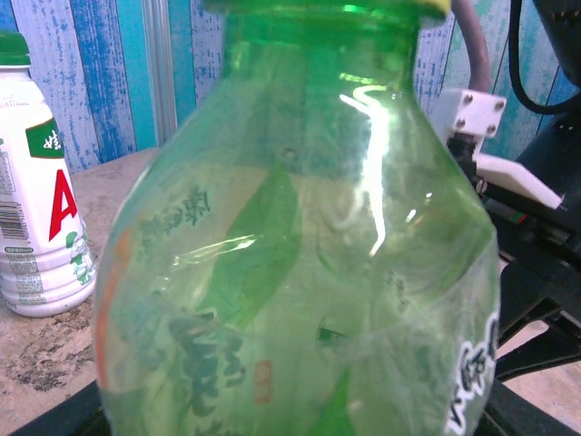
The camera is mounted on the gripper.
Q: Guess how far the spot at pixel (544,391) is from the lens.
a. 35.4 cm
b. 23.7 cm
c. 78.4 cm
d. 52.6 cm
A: b. 23.7 cm
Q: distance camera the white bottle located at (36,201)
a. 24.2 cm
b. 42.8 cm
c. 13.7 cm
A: a. 24.2 cm
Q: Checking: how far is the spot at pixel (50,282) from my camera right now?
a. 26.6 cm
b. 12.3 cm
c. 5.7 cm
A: a. 26.6 cm
